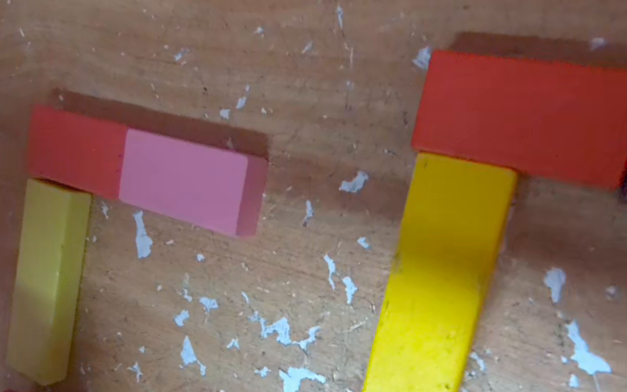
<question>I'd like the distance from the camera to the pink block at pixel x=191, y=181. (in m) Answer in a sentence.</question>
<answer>The estimated depth of the pink block at pixel x=191, y=181 from the camera is 0.21 metres.</answer>
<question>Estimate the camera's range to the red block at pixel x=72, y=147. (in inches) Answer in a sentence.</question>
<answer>The distance from the camera to the red block at pixel x=72, y=147 is 9 inches.</answer>
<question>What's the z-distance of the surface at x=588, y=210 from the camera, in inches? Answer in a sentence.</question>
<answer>The surface at x=588, y=210 is at a depth of 6 inches.</answer>
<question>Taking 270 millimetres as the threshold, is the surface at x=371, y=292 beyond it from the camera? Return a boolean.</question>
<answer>False</answer>
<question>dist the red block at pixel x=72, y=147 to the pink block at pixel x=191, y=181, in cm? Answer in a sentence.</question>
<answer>Between the red block at pixel x=72, y=147 and the pink block at pixel x=191, y=181, the distance is 7 centimetres.</answer>
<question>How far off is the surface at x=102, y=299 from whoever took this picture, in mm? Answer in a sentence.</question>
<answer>Looking through the camera, the surface at x=102, y=299 is about 243 millimetres away.</answer>
